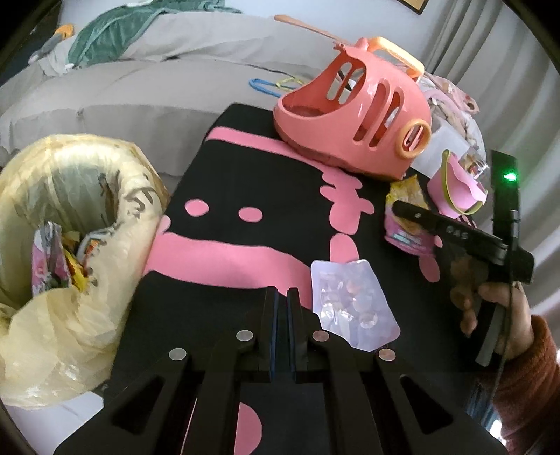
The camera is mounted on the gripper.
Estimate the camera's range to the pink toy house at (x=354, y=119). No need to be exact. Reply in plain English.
19 cm, roughly.
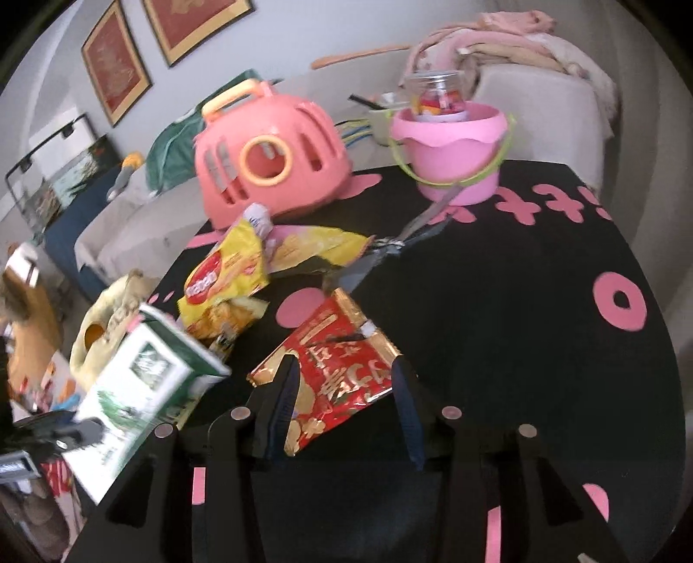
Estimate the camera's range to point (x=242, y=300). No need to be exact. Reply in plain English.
21 cm, roughly.
